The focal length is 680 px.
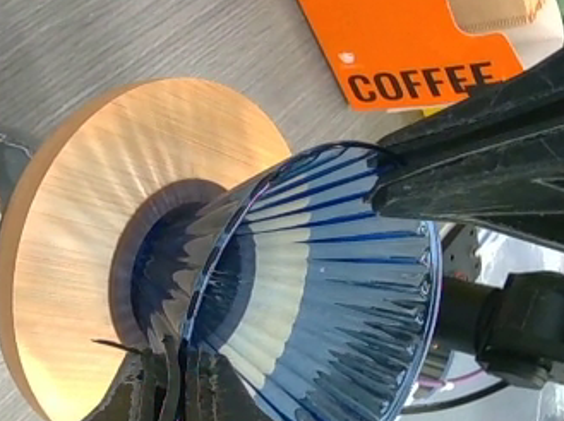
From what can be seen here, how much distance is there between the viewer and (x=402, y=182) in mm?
176

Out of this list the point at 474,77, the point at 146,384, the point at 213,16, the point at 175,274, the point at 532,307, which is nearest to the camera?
the point at 146,384

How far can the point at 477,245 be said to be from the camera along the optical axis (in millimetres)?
685

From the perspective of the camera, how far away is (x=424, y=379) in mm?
651

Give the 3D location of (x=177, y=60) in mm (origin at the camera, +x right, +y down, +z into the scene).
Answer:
(-58, -82, 375)

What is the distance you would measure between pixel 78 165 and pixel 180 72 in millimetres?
215

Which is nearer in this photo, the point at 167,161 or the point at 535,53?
the point at 167,161

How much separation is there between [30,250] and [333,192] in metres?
0.084

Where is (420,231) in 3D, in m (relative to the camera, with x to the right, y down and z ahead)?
(0.038, 0.006, 0.195)

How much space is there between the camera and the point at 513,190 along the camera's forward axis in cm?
16.6

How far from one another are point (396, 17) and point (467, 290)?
0.860 feet

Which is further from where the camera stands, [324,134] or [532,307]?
[532,307]

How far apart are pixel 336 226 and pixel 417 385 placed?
0.487 metres

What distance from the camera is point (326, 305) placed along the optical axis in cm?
21.0

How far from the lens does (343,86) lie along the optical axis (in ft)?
1.594

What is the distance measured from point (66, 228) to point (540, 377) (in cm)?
44.3

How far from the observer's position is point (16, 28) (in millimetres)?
300

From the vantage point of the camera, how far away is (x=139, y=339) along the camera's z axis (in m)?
0.188

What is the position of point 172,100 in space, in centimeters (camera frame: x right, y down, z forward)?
(-3.2, -3.1, 19.4)

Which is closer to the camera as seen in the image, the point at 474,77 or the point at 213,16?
the point at 213,16

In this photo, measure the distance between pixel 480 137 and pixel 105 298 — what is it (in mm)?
105

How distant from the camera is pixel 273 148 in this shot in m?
0.229

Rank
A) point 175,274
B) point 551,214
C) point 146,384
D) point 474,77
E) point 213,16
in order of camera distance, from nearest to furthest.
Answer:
1. point 146,384
2. point 175,274
3. point 551,214
4. point 213,16
5. point 474,77
